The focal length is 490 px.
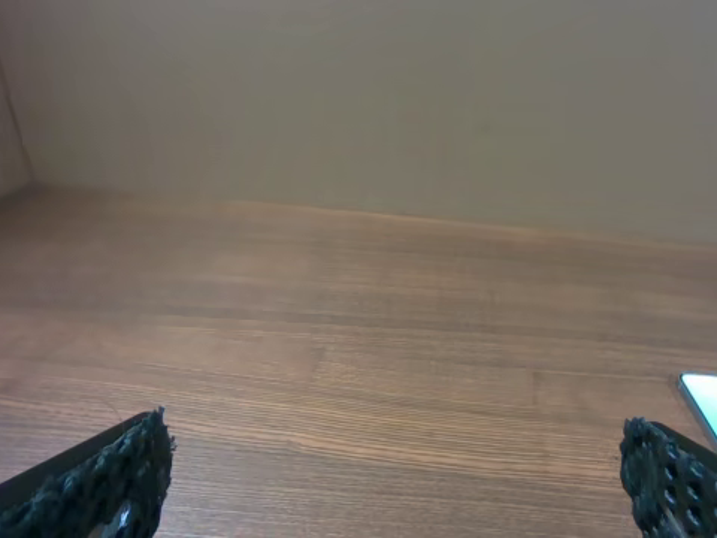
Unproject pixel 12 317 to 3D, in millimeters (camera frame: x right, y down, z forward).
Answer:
(-288, 41, 433)

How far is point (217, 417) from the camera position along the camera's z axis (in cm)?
33.3

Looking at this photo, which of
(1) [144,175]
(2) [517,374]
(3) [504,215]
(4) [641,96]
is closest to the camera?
(2) [517,374]

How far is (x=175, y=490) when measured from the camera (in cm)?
28.5

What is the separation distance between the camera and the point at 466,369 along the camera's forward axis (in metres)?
0.37

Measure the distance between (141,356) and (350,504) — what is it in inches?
8.23

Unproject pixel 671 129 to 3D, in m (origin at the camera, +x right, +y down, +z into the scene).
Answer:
(0.362, -0.162, 0.524)

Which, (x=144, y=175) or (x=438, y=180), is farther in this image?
(x=144, y=175)

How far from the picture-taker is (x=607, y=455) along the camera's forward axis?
0.30 meters

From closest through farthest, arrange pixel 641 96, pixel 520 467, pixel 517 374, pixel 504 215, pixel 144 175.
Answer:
pixel 520 467
pixel 517 374
pixel 641 96
pixel 504 215
pixel 144 175

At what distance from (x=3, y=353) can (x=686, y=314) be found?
1.933ft

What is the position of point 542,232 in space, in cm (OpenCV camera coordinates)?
(23.6, -4.7, 59.9)

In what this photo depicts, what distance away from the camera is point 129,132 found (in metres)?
0.65

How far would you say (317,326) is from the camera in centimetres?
42.3

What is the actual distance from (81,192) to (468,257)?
521 mm

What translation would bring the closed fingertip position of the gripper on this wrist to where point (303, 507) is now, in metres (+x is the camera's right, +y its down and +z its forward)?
(-0.039, 0.100, 0.180)

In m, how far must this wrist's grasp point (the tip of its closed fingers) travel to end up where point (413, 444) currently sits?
0.23

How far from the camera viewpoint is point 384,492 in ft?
0.92

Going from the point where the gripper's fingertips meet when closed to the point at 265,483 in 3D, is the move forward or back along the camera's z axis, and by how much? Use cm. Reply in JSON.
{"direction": "forward", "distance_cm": 19.4}

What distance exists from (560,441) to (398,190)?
0.39 m

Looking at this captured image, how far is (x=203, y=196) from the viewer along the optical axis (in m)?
0.67

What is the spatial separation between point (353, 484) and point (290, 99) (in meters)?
0.45

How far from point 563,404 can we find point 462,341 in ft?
0.32

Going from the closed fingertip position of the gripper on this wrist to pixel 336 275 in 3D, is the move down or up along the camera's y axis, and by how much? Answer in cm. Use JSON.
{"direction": "up", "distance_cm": 2.7}

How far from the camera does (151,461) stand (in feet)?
0.30

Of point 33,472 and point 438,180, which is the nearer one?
point 33,472

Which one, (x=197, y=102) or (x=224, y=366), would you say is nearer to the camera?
(x=224, y=366)
